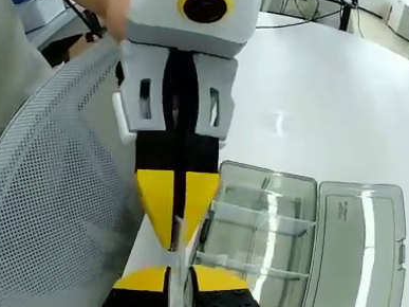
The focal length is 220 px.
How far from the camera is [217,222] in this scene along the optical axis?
0.849 ft

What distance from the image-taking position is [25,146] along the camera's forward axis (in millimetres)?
176

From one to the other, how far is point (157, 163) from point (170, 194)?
18mm

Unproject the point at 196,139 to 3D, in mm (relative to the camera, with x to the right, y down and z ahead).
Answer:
(-5, -8, 133)

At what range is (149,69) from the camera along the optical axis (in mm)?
129

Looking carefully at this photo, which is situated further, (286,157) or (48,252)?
(286,157)

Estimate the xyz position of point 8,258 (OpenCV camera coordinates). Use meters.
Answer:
(-0.191, 0.103, 0.136)

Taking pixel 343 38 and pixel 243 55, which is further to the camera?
pixel 343 38

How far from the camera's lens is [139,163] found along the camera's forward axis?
11.5 centimetres

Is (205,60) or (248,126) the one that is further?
(248,126)

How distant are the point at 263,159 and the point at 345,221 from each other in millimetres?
142

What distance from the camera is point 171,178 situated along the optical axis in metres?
0.120

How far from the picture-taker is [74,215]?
0.719ft

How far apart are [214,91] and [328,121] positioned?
11.52 inches

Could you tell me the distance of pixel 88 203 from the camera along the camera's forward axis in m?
0.237

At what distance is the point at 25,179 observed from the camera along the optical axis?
0.567 feet

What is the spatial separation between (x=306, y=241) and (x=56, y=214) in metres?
0.277
